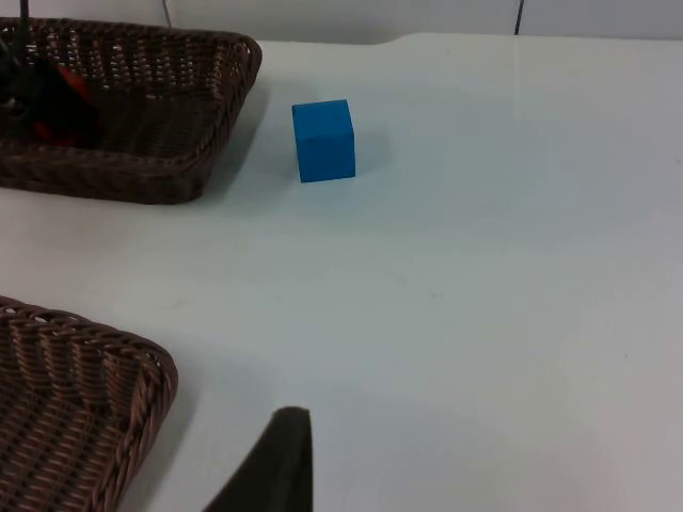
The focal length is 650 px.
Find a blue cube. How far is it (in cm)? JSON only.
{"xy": [323, 128], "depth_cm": 55.2}
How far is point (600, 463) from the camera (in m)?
0.403
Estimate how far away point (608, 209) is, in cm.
54.4
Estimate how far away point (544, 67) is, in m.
0.680
